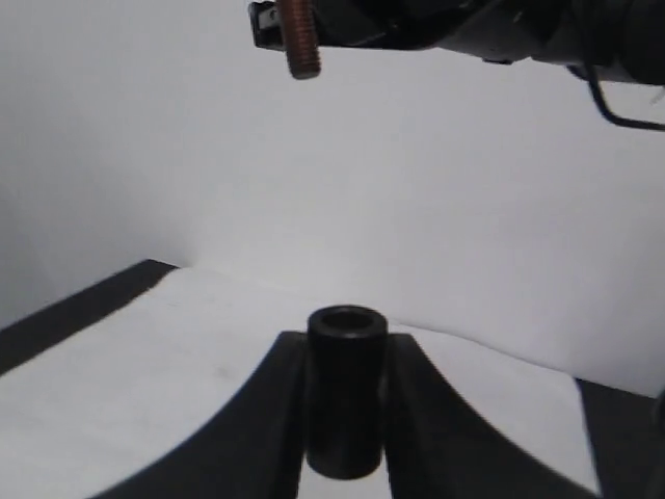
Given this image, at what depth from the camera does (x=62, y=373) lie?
55.6 cm

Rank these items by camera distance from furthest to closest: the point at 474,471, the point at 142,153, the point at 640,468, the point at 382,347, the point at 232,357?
the point at 142,153, the point at 232,357, the point at 640,468, the point at 382,347, the point at 474,471

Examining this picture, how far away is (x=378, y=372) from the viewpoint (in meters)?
0.11

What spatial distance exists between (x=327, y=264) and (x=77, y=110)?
430 millimetres

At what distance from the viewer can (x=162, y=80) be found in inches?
27.09

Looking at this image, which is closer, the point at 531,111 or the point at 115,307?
the point at 531,111

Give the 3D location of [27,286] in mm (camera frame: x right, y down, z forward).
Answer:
(-566, 109, 960)

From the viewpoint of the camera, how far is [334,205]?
675 mm

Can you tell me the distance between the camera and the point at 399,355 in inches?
4.04

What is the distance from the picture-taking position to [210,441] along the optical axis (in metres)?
0.07

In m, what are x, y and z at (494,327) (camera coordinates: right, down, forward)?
(0.208, 0.130, 0.667)

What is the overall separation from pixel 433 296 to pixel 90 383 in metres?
0.42

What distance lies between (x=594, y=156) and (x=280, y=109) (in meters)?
0.37

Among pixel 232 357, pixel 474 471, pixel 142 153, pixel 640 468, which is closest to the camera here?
pixel 474 471

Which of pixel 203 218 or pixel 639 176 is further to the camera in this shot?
pixel 203 218

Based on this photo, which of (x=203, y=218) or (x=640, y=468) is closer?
(x=640, y=468)

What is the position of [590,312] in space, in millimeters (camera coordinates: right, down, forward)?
(308, 102, 621)

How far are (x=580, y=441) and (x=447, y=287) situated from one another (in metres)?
0.22

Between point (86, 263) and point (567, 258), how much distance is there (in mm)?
746

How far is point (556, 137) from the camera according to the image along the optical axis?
0.56 meters

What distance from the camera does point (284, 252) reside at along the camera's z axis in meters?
0.73

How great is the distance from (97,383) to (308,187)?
1.091 feet

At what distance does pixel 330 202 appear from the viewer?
674 mm
